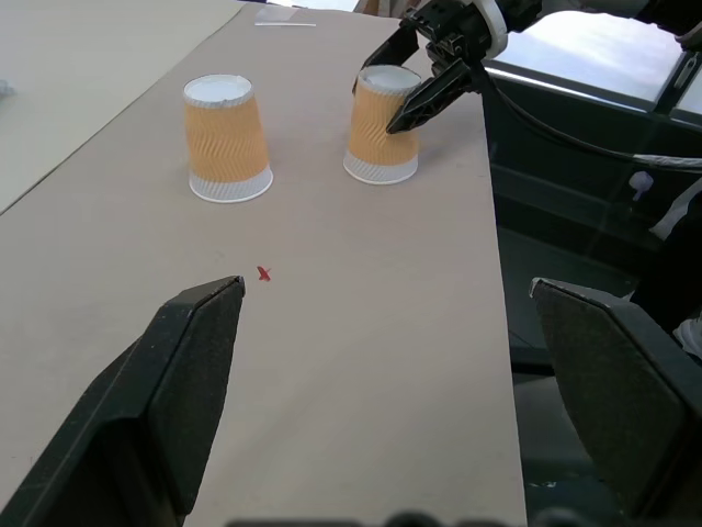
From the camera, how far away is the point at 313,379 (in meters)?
0.239

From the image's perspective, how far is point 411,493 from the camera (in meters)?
0.201

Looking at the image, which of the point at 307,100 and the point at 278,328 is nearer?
the point at 278,328

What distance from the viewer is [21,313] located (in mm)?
254

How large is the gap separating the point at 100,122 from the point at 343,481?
0.393m

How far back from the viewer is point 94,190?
339 millimetres

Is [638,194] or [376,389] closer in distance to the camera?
[376,389]

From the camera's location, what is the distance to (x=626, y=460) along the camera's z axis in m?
0.070

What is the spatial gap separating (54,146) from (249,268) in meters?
0.233

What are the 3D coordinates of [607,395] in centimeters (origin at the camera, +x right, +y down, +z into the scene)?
(4.5, 2.3, 7.5)

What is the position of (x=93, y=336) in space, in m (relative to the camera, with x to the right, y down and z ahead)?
(-0.148, 0.041, 0.247)

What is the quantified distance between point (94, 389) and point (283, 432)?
16.8 centimetres

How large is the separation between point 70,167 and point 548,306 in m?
0.391

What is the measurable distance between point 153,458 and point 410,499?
170mm

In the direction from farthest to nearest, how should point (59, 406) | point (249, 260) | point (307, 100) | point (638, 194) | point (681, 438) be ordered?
point (638, 194), point (307, 100), point (249, 260), point (59, 406), point (681, 438)

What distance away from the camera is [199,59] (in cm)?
52.5

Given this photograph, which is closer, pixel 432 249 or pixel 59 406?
pixel 59 406

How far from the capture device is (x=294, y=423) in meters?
0.220

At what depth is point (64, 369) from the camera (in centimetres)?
23.2

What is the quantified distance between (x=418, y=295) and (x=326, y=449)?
0.389ft

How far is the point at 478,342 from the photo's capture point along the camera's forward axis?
26.7 centimetres

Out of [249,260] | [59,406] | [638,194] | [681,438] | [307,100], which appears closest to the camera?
[681,438]

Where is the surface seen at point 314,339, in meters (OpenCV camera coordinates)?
(-0.022, 0.044, 0.258)
